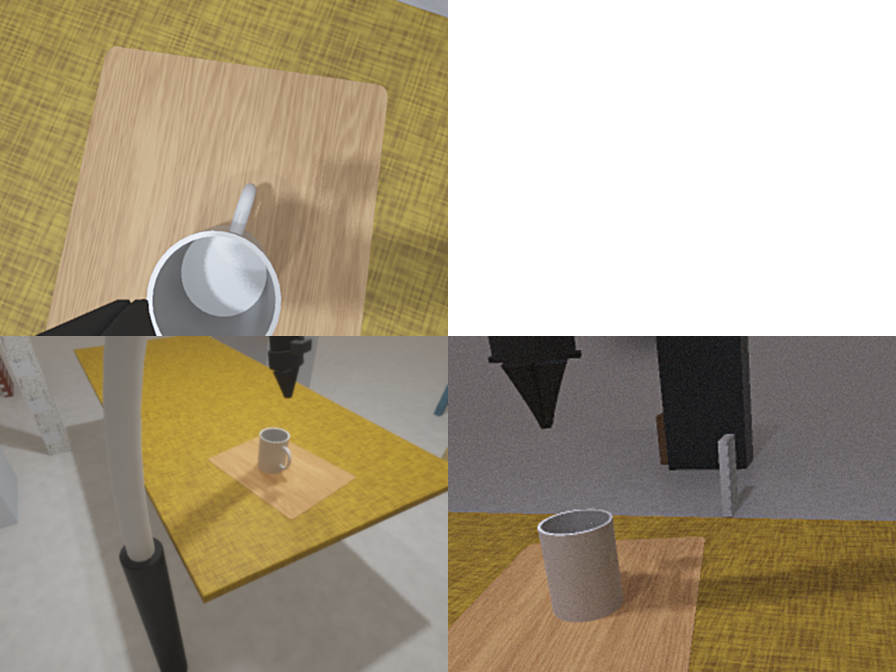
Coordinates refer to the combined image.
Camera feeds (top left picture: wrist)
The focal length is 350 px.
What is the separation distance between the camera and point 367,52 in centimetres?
32.8

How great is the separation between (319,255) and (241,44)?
0.684ft

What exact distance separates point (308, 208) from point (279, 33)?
6.65 inches

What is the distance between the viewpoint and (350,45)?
0.33 meters

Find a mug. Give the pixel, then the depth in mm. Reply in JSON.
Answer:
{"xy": [216, 282], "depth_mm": 305}

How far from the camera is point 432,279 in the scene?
0.30m

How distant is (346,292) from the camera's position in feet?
0.99

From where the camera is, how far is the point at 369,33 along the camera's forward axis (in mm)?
330

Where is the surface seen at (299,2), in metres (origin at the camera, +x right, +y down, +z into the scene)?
(0.073, -0.160, 0.338)

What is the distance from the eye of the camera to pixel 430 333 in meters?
0.29

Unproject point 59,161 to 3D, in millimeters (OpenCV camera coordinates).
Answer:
(-152, -6, 334)

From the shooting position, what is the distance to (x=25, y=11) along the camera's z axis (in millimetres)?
355

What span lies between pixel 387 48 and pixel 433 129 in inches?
3.41

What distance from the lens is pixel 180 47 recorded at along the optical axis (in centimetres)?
34.0

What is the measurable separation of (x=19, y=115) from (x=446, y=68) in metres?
0.41
